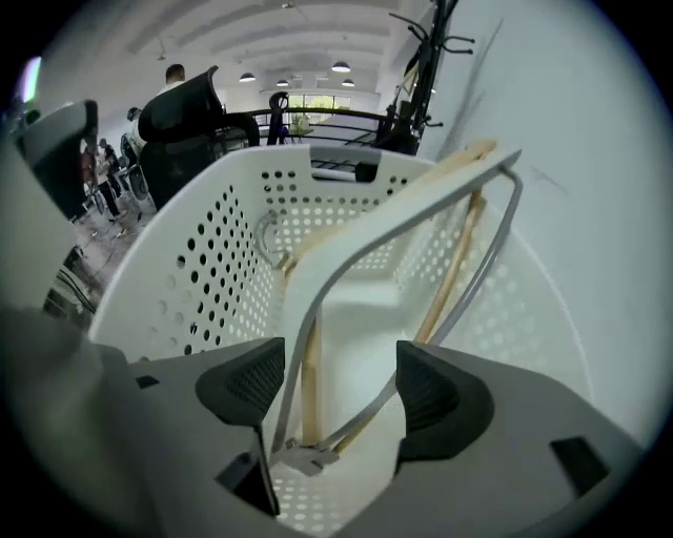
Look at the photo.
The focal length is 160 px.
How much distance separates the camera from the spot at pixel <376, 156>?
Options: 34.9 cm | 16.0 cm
16.0 cm
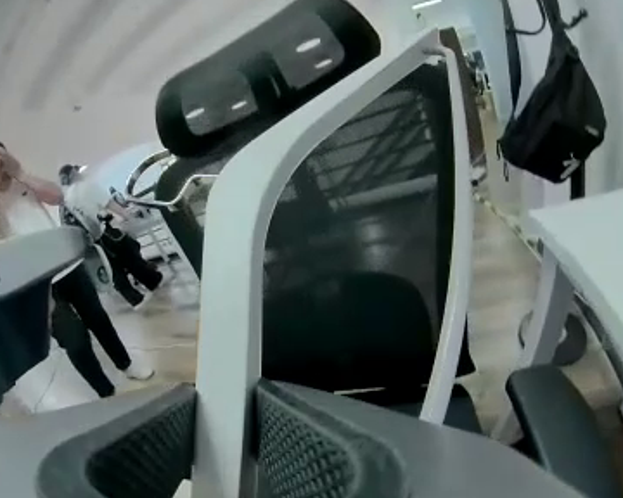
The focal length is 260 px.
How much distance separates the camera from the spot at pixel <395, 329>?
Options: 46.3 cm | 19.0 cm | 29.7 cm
46.3 cm
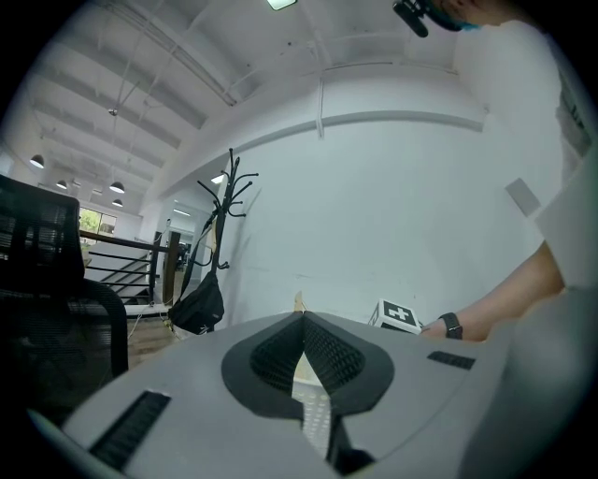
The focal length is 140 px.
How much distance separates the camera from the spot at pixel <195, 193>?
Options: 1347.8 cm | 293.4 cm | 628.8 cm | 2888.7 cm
293.4 cm
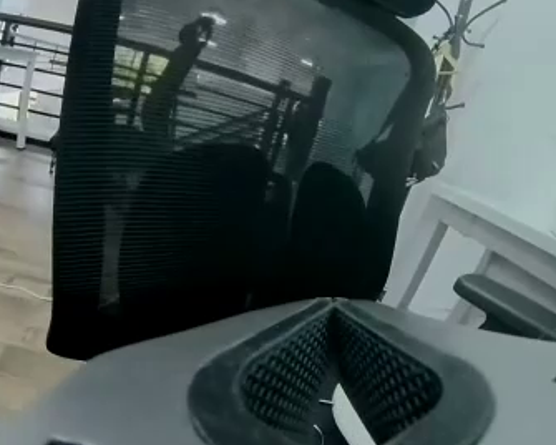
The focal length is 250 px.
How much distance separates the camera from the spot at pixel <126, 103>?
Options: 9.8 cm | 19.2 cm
19.2 cm
